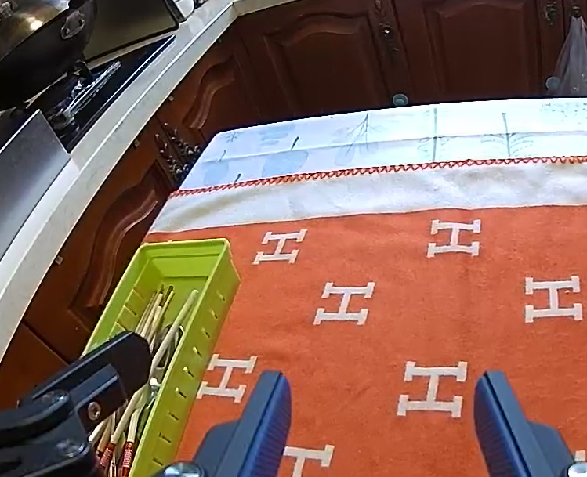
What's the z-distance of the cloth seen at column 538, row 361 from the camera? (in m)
Approximately 0.300 m

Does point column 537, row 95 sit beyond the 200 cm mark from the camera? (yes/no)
No

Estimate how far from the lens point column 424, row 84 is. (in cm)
Approximately 102.4 cm

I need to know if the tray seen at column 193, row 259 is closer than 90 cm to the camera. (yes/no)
Yes

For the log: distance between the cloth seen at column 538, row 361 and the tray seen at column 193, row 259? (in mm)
Approximately 333 mm

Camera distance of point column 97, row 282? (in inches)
Approximately 24.4 in

